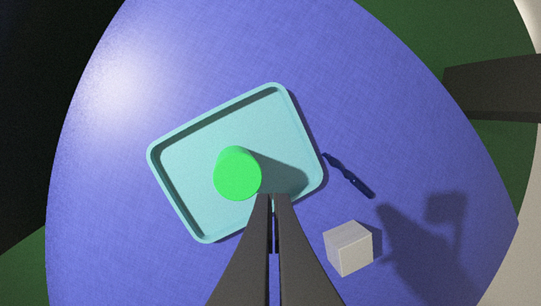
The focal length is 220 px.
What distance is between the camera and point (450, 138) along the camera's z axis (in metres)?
0.35

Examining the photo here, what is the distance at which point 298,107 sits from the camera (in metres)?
0.28

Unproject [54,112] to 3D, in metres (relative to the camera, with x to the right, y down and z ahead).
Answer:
(-0.600, -0.113, 0.398)

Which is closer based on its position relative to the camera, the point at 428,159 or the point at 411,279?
the point at 428,159

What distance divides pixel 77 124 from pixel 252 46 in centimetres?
26.3

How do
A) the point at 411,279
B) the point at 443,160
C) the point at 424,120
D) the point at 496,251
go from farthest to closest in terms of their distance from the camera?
the point at 496,251
the point at 411,279
the point at 443,160
the point at 424,120

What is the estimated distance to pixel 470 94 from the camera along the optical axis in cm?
85.0

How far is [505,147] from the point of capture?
1.45 meters

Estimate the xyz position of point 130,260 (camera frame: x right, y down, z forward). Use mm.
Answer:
(-209, 160, 257)

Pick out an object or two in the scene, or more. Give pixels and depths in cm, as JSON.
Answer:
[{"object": "cylinder", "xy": [237, 174], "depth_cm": 19.5}, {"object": "block", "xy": [348, 247], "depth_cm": 25.9}, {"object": "tray", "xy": [248, 129], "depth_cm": 26.6}]

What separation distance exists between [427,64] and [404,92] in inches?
46.09

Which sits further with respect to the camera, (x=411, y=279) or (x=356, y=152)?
(x=411, y=279)

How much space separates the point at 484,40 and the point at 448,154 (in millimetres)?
2201

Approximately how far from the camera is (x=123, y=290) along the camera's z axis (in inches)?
10.19

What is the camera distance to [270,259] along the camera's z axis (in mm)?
298

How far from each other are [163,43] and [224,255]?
29.5cm

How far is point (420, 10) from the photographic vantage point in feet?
3.34

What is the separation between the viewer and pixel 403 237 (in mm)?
349
